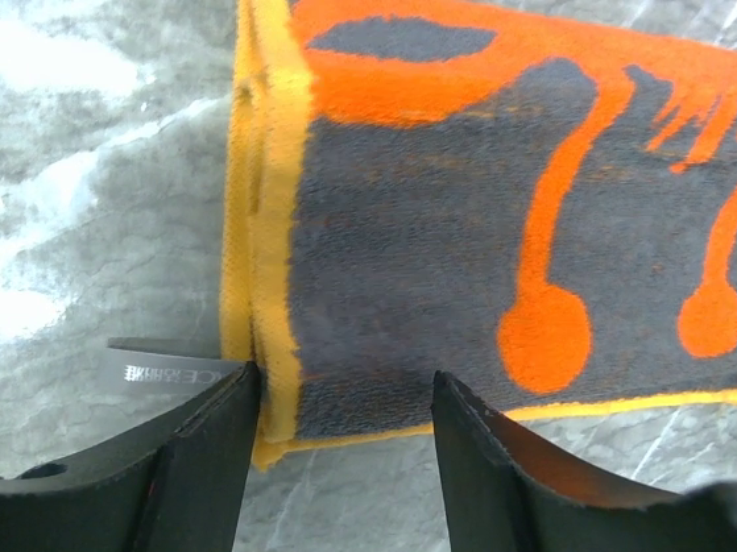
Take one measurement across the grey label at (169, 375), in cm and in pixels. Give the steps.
Actual size ~ 1.2 cm
Edge pixels: (168, 393), (172, 355)
Apparent size = sqrt((172 - 168)**2 + (393 - 355)**2) = 38 px
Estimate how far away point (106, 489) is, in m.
0.07
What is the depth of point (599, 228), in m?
0.17
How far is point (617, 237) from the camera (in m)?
0.17
